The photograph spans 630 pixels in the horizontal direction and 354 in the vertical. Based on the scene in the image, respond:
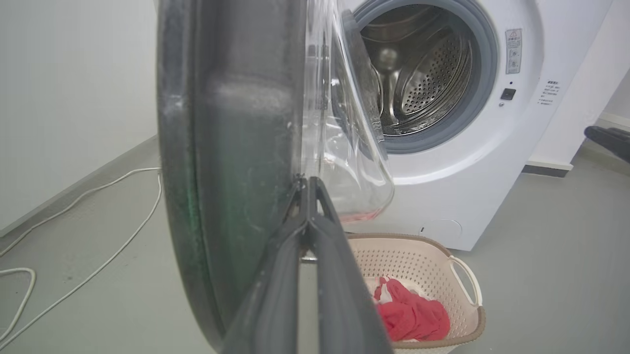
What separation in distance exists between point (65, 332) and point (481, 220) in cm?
104.8

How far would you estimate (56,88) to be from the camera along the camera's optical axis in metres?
0.690

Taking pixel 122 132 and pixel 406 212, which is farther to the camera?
pixel 122 132

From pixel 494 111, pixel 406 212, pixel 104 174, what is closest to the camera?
pixel 494 111

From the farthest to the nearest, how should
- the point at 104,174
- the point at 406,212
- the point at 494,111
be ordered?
the point at 104,174
the point at 406,212
the point at 494,111

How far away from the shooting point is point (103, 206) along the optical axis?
0.851m

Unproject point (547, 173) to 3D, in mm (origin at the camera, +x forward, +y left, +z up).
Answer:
(1129, -1139, -21)

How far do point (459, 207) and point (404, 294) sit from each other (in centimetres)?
27.3

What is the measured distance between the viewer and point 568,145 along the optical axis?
1.046m

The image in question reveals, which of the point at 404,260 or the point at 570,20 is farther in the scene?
the point at 404,260

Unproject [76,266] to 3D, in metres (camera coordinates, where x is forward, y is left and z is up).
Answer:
(0.639, 0.665, -0.272)

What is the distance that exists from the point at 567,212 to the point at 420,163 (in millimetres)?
823

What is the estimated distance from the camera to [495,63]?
18.09 inches

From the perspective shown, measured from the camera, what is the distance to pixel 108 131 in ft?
2.969

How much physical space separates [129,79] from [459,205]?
4.107ft

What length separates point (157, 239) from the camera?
2.437 ft

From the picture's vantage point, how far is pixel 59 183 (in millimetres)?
760

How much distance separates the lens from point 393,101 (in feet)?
2.896

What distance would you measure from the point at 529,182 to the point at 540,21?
3.136 ft

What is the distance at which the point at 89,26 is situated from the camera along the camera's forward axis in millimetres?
734

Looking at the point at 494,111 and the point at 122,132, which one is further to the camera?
the point at 122,132

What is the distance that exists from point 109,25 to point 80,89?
24.7 centimetres

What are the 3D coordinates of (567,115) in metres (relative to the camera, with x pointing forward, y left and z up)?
(0.982, -1.090, 0.234)
